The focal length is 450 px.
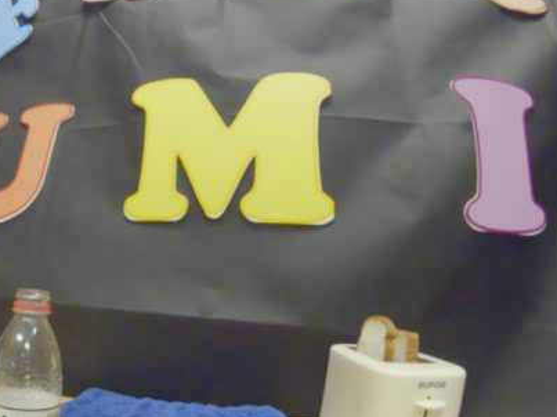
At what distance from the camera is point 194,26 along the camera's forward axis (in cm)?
86.6

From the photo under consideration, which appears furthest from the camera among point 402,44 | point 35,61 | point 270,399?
point 35,61

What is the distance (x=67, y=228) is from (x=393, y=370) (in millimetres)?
623

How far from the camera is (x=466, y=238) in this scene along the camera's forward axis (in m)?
0.671

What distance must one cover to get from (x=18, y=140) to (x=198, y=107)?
40.7 centimetres

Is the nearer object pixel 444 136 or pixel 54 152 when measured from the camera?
pixel 444 136

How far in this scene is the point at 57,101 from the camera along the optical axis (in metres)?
0.860

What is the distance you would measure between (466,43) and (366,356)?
0.707 m

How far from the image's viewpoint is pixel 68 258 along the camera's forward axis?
726 millimetres

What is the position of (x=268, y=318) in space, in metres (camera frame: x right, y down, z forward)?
(-0.013, 0.194, 0.673)

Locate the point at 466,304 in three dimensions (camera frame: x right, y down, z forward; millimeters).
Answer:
(312, 154, 662)

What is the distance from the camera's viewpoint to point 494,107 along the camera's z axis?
2.283ft

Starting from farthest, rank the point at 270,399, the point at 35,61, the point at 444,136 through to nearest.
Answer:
the point at 35,61, the point at 444,136, the point at 270,399

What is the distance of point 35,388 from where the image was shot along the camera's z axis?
26.8cm

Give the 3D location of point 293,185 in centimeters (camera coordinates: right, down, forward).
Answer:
(2.6, -4.3, 73.2)

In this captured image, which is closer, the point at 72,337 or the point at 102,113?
the point at 72,337

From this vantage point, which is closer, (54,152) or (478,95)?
(478,95)

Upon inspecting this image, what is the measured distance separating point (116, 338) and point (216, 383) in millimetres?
193

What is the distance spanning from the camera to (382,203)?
27.64 inches

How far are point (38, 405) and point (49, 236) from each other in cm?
55.2

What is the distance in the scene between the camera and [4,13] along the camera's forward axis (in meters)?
0.985

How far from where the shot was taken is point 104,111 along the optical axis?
0.832m

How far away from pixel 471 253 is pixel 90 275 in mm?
647
